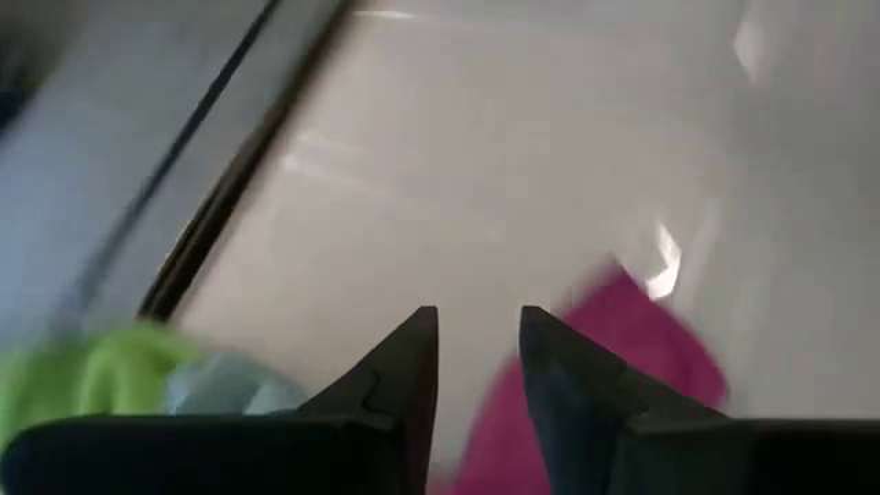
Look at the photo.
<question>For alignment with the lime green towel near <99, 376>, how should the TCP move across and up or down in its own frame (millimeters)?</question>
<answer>It's 240 millimeters to the left and 123 millimeters down in the gripper's frame.</answer>
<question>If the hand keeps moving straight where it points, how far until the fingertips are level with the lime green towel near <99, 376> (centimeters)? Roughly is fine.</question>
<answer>Estimated 15 centimeters.</answer>
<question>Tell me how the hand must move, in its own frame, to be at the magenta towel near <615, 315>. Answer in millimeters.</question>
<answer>Using the gripper's own axes, the move from the fingertips to the magenta towel near <615, 315> is 107 millimeters to the right, 90 millimeters down and 176 millimeters forward.</answer>
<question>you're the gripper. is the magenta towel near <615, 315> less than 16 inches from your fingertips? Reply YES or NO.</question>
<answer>YES.</answer>
